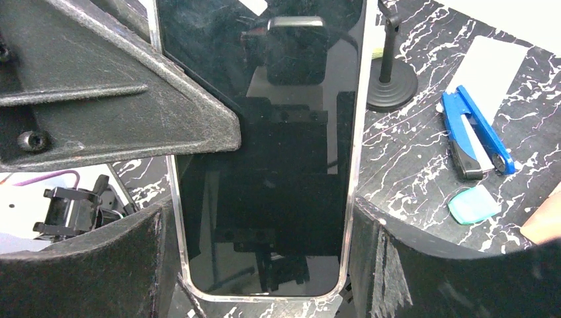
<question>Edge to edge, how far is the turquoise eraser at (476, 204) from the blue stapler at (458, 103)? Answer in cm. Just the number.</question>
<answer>1</answer>
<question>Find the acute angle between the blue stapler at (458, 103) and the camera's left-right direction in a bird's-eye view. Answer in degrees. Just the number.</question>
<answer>76</answer>
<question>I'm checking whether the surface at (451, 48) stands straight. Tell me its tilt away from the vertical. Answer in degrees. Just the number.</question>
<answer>90</answer>
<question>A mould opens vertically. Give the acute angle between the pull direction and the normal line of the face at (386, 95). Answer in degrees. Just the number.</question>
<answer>5</answer>
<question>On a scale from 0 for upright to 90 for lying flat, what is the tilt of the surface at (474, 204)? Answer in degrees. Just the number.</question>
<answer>83</answer>
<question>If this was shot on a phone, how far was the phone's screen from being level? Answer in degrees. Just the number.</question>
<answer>27</answer>
